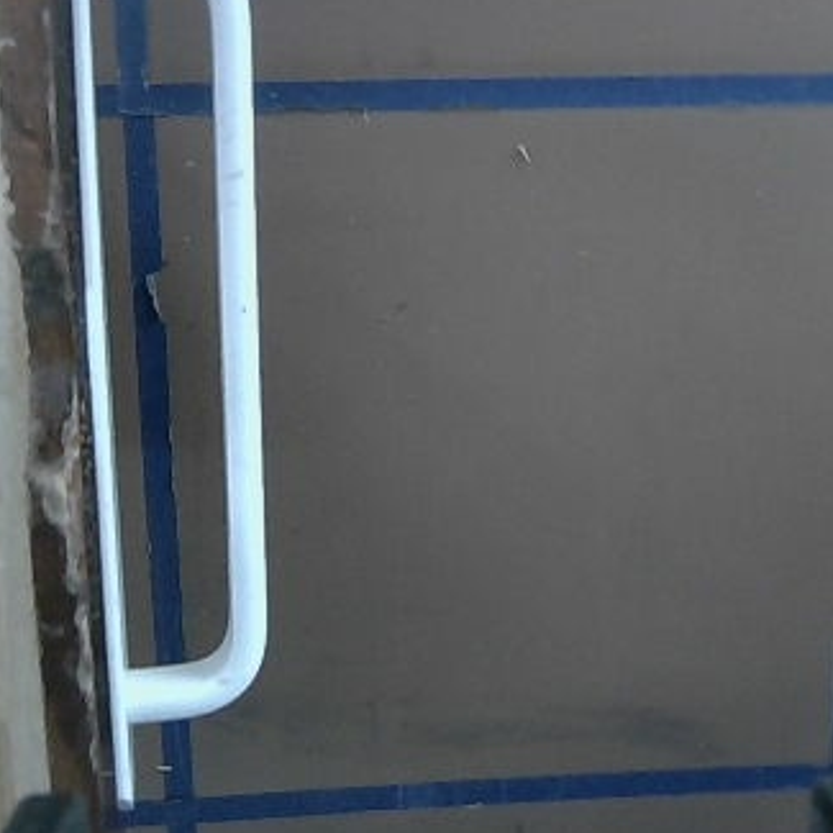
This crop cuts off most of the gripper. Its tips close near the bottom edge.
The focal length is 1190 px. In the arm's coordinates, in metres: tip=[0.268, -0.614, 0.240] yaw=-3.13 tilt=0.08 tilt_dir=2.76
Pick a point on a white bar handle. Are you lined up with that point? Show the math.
White bar handle: at (155, 693)
Going straight down, the gripper lands at: (341, 460)
Error right in the image ≈ -0.048 m
Error up in the image ≈ -0.020 m
Image right, in the arm's axes = (cos(yaw), sin(yaw)) = (cos(-3.13), sin(-3.13)) = (-1.000, -0.012)
Image up, in the arm's axes = (-sin(yaw), cos(yaw)) = (0.012, -1.000)
Move = error right × image right + error up × image up = -0.048 × (-1.000, -0.012) + (-0.020) × (0.012, -1.000) = (0.048, 0.021) m
Goal = tip + move = (0.268, -0.614) + (0.048, 0.021) = (0.316, -0.593) m
Length of the move = √(0.048² + 0.021²) = 0.052 m
Lined up (within 0.02 m)? 0.052 ≥ 0.02, so no
